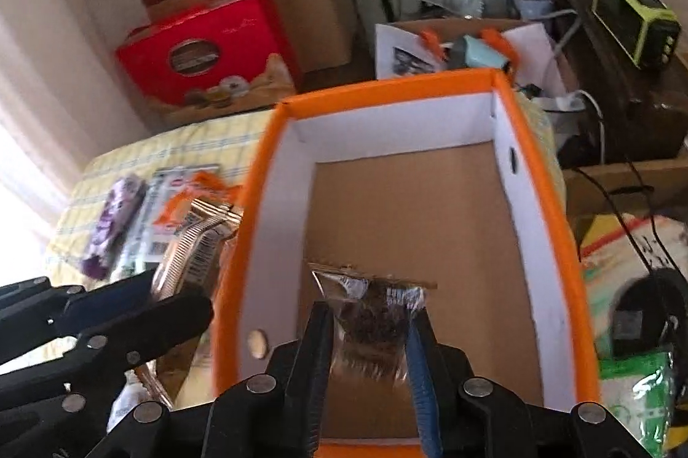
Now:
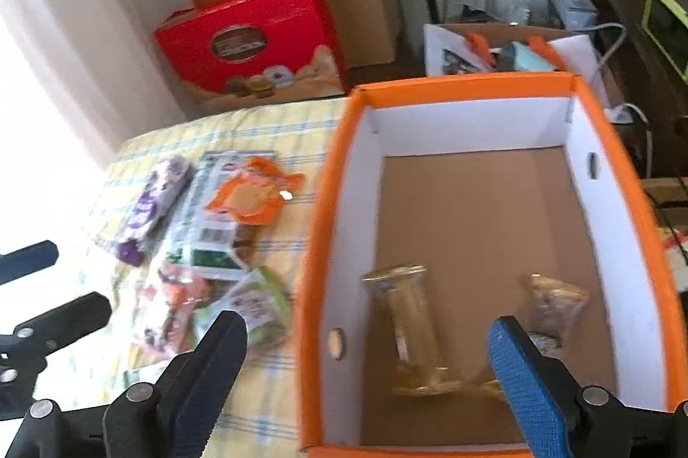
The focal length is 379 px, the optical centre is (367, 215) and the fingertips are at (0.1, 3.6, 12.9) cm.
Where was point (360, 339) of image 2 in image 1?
[287, 339]
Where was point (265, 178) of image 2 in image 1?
[208, 192]
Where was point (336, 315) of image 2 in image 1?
[257, 317]
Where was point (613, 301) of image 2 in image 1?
[535, 296]
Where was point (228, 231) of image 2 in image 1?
[174, 244]
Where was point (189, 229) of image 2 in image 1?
[141, 243]
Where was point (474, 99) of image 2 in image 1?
[397, 102]
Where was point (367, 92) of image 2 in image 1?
[289, 105]
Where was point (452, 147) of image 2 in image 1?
[383, 150]
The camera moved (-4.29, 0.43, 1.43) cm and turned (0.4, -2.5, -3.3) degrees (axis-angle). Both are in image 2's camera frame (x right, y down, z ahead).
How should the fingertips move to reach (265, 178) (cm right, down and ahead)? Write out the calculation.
Match in image 1: (208, 192)
Lens distortion: too large to triangulate
Estimated depth ≈ 31.8 cm
Right of the camera ≈ -8.8 cm
Down from the camera ≈ -3.2 cm
From the fingertips = (right, down, depth) - fingertips = (-8.8, -3.2, 31.8) - (0.1, 3.6, 12.9) = (-8.9, -6.8, 18.9) cm
Would closing now pinch that exact spot? no
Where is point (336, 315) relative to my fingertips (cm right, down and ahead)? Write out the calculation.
Match in image 1: (257, 317)
Lens distortion: too large to triangulate
Estimated depth ≈ 20.4 cm
Right of the camera ≈ -1.8 cm
Down from the camera ≈ 5.6 cm
From the fingertips = (right, down, depth) - fingertips = (-1.8, 5.6, 20.4) - (0.1, 3.6, 12.9) = (-1.9, 2.0, 7.5) cm
Would closing now pinch that exact spot? no
